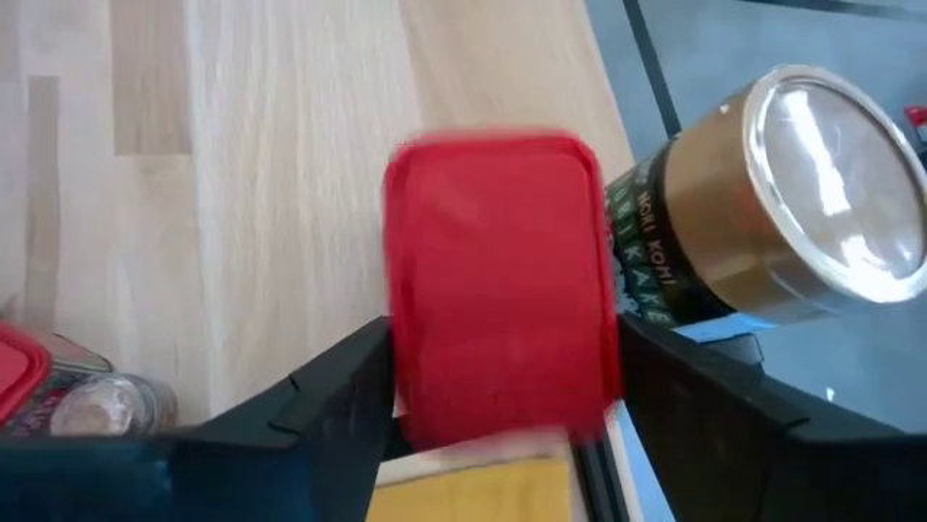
The true width of the red lid at <500, 267> is forty-four millimetres.
From the viewpoint of this photo, the red-lidded tin at <47, 364> is one hundred ninety-four millimetres away.
